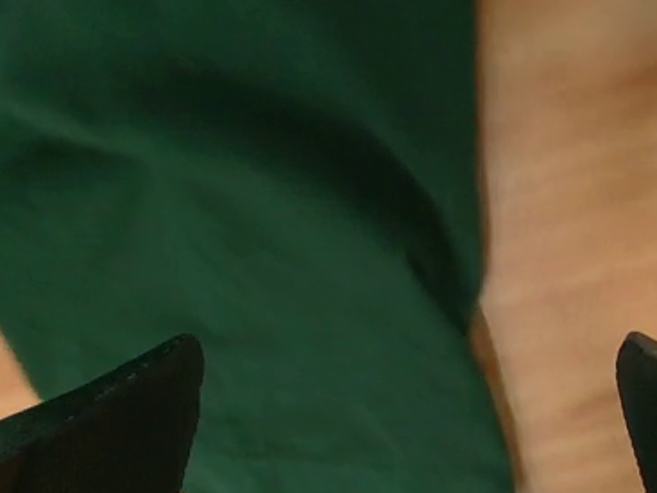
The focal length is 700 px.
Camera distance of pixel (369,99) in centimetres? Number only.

18.5

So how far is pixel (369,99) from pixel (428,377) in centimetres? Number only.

9.1

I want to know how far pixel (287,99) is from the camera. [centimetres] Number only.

19.3

